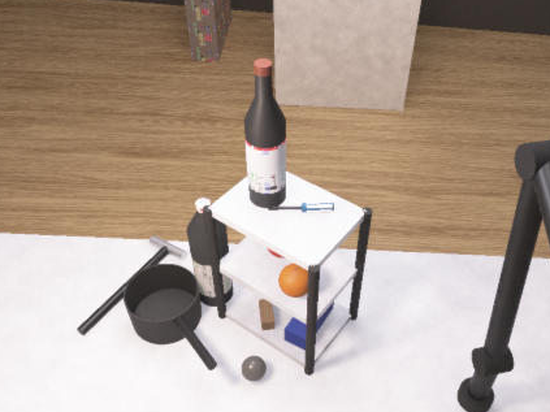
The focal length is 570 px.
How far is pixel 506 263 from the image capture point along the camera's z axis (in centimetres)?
95.2

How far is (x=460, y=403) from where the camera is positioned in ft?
3.907

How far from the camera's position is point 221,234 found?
1263 mm

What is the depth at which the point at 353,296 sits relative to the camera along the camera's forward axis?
1310mm

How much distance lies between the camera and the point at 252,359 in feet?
4.058

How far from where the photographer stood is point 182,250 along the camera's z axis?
59.68 inches

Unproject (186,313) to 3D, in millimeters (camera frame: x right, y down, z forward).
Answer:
(-199, 247, 1295)

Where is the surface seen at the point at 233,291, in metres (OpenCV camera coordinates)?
(-0.105, 0.220, 1.439)

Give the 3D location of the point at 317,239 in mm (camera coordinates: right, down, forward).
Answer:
(81, 67, 1075)

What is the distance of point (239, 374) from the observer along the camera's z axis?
127.2 cm

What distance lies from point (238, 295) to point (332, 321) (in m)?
0.242

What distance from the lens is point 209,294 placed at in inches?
54.18

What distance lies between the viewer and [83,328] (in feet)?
4.415
